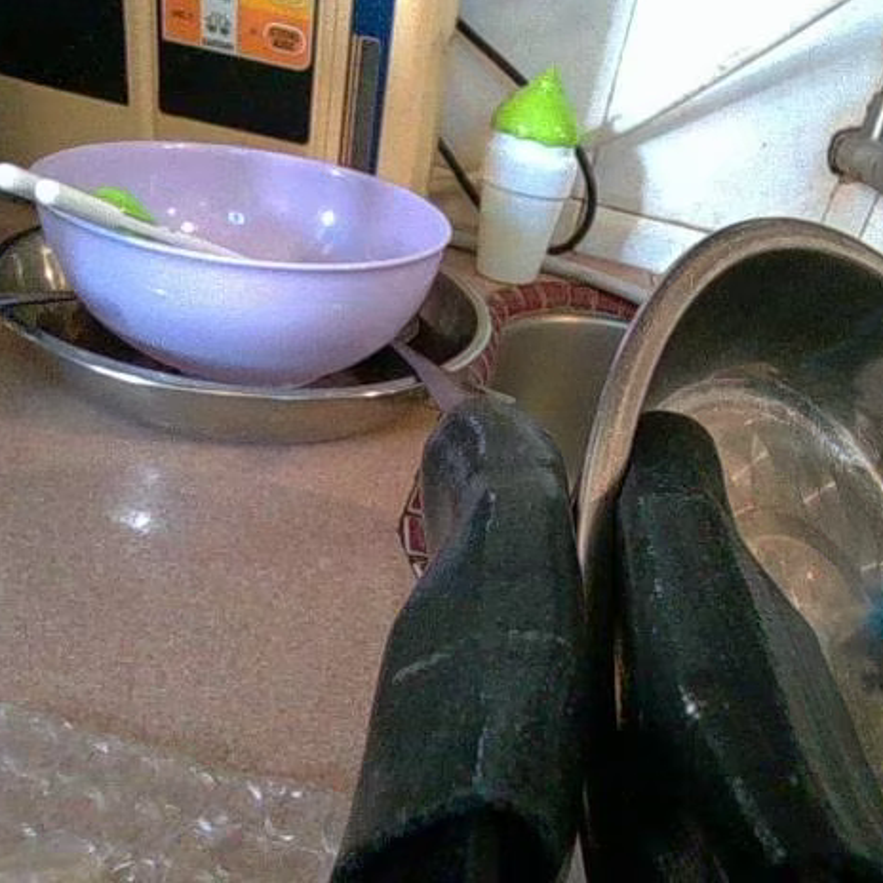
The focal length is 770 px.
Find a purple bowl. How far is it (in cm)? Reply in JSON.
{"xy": [345, 246], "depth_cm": 32.3}
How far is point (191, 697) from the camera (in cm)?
16.4
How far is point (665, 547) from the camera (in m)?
0.070
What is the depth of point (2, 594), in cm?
17.6
